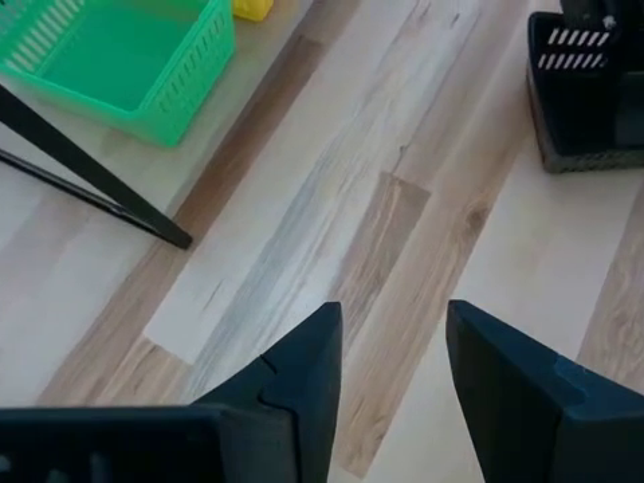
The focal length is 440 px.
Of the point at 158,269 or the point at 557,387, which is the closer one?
the point at 557,387

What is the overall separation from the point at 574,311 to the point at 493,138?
5.47 inches

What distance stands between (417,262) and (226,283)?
135 millimetres

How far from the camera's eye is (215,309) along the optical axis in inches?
12.05

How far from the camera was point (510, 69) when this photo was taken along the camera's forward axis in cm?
34.1

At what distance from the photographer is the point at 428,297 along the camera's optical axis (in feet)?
0.955

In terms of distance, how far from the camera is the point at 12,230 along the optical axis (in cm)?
34.4

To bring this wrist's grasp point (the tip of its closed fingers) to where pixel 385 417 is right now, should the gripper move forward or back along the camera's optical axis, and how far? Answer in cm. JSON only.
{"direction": "forward", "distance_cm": 16.2}

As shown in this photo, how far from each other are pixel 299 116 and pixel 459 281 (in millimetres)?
178

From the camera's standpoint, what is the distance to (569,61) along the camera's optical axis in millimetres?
288

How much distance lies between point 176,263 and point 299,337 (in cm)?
25.6

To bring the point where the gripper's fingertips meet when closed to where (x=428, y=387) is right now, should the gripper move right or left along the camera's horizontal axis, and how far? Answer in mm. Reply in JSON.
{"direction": "right", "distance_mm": 50}

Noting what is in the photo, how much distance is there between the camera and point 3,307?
324 millimetres

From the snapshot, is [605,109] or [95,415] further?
[605,109]

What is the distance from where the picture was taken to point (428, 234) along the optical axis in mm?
305

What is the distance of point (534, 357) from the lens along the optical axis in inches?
2.78

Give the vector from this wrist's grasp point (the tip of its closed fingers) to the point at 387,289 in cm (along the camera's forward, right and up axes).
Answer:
(18.8, 2.7, -1.3)

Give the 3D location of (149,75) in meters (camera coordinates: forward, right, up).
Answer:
(0.335, -0.129, 0.124)

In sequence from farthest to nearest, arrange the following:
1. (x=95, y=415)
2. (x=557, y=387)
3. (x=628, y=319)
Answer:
1. (x=628, y=319)
2. (x=557, y=387)
3. (x=95, y=415)

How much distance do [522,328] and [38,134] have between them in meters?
0.283

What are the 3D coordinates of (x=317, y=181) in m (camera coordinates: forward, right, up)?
(0.328, -0.003, 0.045)

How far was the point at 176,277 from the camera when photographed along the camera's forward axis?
1.039 feet

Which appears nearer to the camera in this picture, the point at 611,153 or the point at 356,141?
the point at 611,153

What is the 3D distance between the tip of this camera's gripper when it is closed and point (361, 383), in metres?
0.185

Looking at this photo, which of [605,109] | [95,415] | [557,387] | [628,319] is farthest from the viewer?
[605,109]

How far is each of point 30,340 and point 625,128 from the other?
443 mm

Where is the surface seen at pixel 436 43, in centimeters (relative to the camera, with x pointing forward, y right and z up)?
(35.7, 9.6, 16.5)
